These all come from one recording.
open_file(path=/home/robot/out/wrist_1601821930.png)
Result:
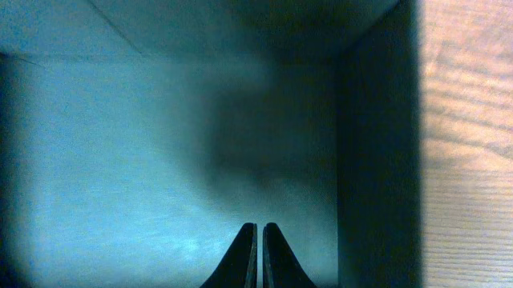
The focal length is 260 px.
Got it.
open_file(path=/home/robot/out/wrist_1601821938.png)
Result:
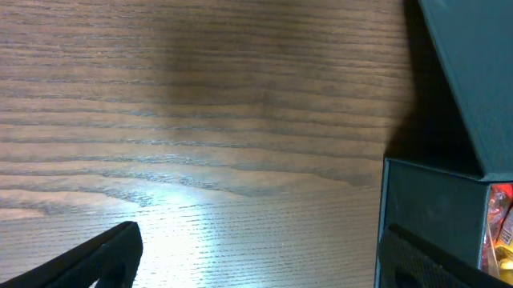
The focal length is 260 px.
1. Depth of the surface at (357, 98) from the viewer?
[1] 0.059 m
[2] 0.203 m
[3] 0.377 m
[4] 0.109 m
2
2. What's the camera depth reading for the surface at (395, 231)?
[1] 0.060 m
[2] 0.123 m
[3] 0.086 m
3
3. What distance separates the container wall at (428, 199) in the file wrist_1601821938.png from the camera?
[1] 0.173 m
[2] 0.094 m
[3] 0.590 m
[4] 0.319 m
1
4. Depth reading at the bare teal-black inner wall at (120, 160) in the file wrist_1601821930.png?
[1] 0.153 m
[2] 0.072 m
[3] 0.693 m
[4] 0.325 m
1
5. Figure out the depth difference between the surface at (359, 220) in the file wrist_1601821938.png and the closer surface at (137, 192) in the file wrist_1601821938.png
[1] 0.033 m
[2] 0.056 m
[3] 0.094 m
1
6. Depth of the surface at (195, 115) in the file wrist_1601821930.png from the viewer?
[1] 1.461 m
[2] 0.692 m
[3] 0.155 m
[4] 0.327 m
3
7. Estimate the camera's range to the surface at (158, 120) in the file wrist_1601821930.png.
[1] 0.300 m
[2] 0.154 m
2
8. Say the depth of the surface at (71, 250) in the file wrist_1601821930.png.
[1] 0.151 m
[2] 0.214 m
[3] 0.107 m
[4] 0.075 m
1
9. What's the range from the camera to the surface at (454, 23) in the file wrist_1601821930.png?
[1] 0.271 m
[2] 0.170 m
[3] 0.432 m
2
